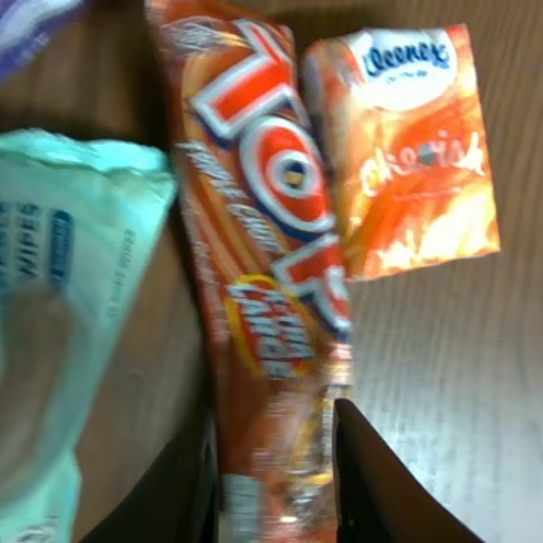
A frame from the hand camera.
Relative to where the gripper currently aims, the mint-green packet seen at <24, 213> lies 5 centimeters left and 4 centimeters up.
Ignoring sideways offset, the mint-green packet seen at <24, 213> is ahead of the fingertips along the gripper's pointing direction by 3 centimeters.
